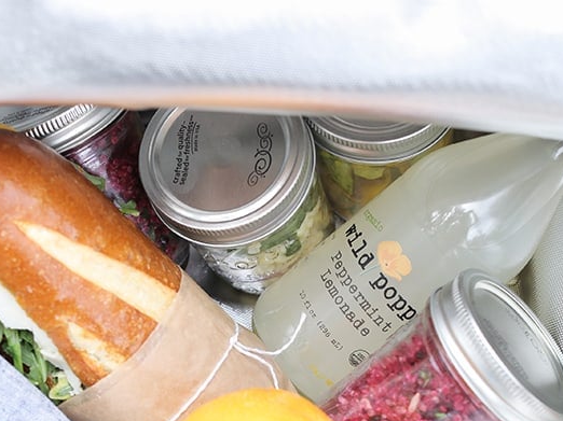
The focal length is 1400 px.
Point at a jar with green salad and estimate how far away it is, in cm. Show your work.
Location: (236, 191)
Edges: (152, 120), (312, 249)
Size in pixels = √((312 − 152)² + (249 − 120)²) = 206 px
Real size ≈ 8.7 cm
Depth = focal length × real size / size in pixels = 1400 × 8.7 / 206 = 59.1 cm
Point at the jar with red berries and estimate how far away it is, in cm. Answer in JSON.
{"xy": [96, 155], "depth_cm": 59.6}
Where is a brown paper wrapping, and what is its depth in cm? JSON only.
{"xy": [173, 376], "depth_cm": 55.6}
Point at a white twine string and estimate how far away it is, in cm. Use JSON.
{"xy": [213, 375], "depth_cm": 56.5}
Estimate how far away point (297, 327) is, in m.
0.609
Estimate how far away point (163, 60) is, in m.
0.458
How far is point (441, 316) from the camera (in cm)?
53.5
